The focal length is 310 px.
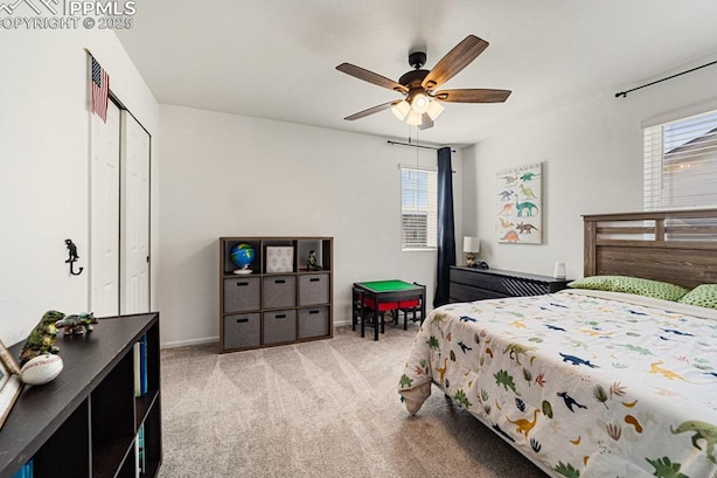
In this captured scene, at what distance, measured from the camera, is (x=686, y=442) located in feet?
2.96

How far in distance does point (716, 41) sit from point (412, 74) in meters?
2.21

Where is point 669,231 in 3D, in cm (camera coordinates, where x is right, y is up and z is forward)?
(260, 6, 255)

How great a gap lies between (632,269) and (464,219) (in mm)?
2408

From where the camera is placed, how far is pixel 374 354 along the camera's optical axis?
124 inches

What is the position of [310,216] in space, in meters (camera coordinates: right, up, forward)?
(-0.62, 0.29, 4.01)

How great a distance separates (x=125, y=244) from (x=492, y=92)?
297 cm

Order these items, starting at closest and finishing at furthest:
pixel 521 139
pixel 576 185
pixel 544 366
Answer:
1. pixel 544 366
2. pixel 576 185
3. pixel 521 139

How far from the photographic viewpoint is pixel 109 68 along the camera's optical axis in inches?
82.0

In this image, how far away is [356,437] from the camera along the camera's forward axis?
187 cm

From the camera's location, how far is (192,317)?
11.4 ft

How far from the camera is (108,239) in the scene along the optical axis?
217cm

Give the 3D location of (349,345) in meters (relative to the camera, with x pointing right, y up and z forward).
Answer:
(-0.09, -1.17, 3.43)

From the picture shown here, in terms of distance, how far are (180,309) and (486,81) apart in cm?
386

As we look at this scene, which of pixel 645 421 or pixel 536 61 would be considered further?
pixel 536 61

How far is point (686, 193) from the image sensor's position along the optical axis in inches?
99.2

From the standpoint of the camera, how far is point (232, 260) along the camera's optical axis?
3462 millimetres

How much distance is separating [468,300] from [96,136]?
4024mm

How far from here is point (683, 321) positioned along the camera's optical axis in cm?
187

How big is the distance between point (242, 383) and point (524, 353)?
7.04 ft

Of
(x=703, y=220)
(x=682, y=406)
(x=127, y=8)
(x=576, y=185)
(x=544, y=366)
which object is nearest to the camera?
(x=682, y=406)

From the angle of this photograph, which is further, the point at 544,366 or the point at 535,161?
the point at 535,161

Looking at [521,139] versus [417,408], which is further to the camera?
[521,139]
